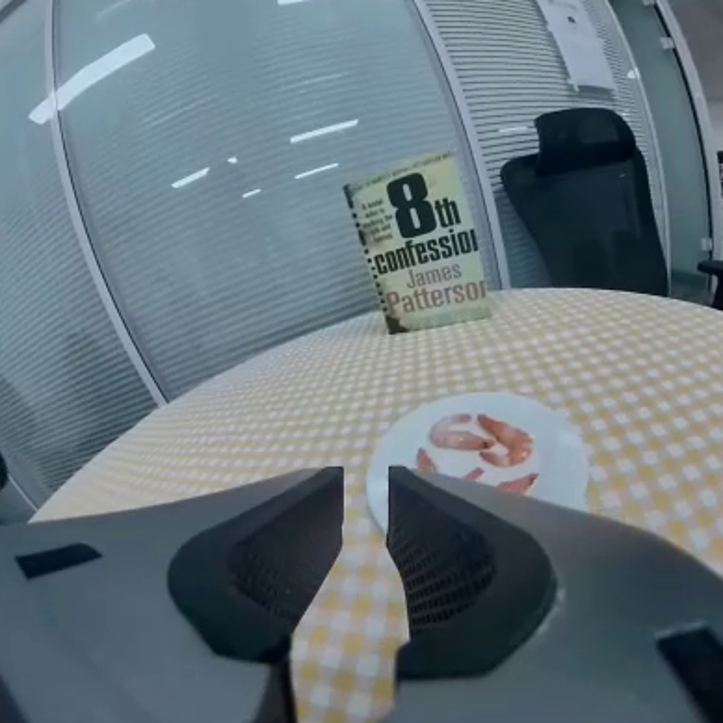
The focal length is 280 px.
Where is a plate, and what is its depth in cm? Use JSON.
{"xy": [565, 458], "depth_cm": 15.3}
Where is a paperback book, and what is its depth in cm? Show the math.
Position in the image: (426, 251)
Edges: (366, 263), (477, 231)
Apparent span = √((477 - 366)² + (263 - 231)²) = 116 px
Real span ≈ 17.2 cm
Distance = focal length · real span / apparent span = 280 · 17.2 / 116 = 41.5 cm
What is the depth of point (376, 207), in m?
0.40
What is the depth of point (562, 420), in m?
0.18
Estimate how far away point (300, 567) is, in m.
0.07
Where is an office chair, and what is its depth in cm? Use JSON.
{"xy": [591, 203], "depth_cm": 63.1}
